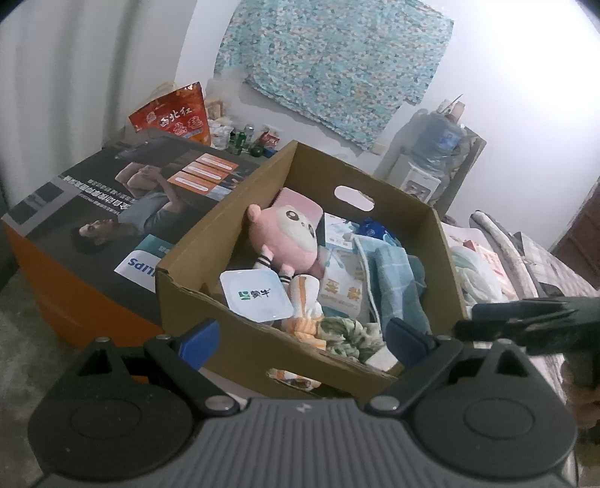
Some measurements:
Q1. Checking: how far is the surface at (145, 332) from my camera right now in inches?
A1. 12in

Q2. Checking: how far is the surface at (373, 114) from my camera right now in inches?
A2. 65in

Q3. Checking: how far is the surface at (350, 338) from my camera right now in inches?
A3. 11in

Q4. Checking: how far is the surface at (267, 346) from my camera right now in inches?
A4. 7in

